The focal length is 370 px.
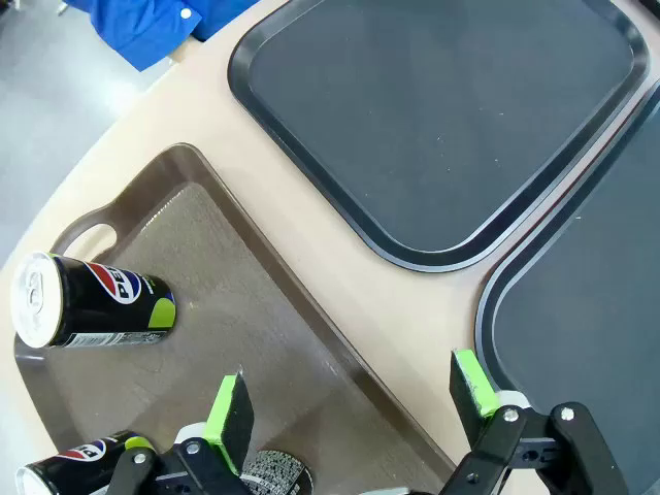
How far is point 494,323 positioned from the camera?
226mm

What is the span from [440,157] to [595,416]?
221mm

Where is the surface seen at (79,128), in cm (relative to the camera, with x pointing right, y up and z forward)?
(-97.5, 48.4, 117.5)

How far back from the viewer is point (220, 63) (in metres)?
0.289

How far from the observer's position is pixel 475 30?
254mm

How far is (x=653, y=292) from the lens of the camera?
20.6cm

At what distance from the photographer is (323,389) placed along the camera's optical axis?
0.781 ft

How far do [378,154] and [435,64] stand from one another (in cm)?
9.0

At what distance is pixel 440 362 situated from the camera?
9.04 inches

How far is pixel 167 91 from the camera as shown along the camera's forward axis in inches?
11.64

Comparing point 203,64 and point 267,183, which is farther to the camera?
point 203,64

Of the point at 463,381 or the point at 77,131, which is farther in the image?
the point at 77,131

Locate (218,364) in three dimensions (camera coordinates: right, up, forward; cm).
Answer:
(-8.0, -8.0, 25.2)

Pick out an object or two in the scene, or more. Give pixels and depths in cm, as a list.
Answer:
- brown tray (238, 308): 25.5 cm
- can (93, 301): 17.4 cm

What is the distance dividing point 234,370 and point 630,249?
0.305 metres

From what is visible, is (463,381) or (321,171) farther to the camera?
(321,171)

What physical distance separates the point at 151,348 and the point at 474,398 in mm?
246

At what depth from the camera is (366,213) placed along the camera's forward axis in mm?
249
